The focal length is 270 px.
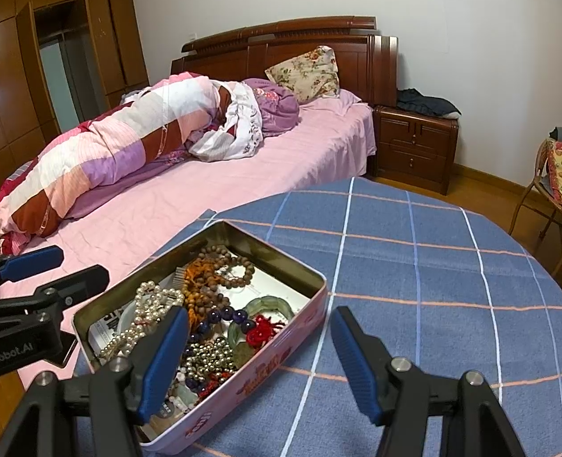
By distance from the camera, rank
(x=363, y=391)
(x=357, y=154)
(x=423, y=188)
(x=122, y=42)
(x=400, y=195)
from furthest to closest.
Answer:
1. (x=122, y=42)
2. (x=423, y=188)
3. (x=357, y=154)
4. (x=400, y=195)
5. (x=363, y=391)

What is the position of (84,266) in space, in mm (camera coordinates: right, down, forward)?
(-475, 89, 533)

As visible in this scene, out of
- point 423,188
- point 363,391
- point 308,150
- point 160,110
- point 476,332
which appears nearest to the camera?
point 363,391

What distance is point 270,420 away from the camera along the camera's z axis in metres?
0.170

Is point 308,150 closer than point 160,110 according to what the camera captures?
No

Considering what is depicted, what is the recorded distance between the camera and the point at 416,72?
1.472 m

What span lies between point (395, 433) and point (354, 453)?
14.8 cm

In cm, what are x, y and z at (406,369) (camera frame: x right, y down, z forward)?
(4.1, 4.3, 7.1)

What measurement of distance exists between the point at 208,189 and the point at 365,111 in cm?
109.7

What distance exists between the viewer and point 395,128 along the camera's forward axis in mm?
1445

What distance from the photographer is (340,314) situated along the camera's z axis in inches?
4.18

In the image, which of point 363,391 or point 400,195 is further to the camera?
point 400,195

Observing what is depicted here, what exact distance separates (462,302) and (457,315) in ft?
0.066

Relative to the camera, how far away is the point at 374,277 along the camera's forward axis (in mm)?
276

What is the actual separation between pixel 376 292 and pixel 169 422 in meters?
0.225

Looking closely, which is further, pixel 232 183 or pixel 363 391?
pixel 232 183

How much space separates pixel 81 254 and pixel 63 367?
34.4 cm

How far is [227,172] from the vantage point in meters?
0.860

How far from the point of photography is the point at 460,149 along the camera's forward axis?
5.258 feet

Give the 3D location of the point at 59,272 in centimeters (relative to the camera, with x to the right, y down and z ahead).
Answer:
(-55.9, 10.6, 52.0)

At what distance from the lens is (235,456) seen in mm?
145

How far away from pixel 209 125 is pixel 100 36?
7.659 feet

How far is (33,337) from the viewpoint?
73 millimetres
